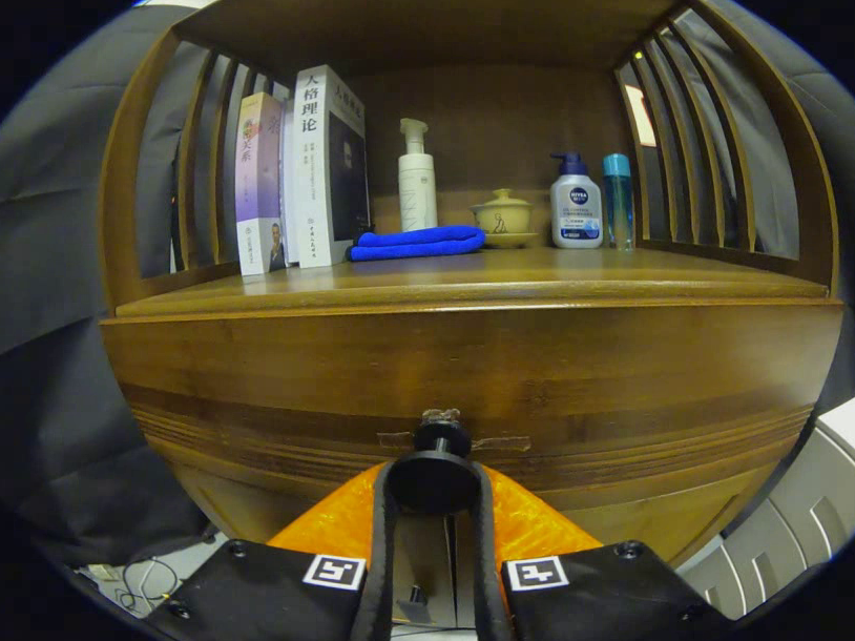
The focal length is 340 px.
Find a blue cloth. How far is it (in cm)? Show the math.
Pixel: (436, 242)
Edge pixels: (352, 247), (484, 238)
Apparent span = sqrt((484 - 352)^2 + (247 - 238)^2) = 132 px
Real span ≈ 13.6 cm
Distance from the camera = focal length * real span / apparent span = 340 * 13.6 / 132 = 35.0 cm
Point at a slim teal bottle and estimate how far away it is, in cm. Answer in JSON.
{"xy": [618, 194], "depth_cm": 36.0}
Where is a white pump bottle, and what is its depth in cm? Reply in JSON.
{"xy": [417, 163], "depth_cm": 36.3}
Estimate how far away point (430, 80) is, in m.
0.405
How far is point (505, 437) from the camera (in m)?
0.161
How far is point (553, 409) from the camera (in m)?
0.154
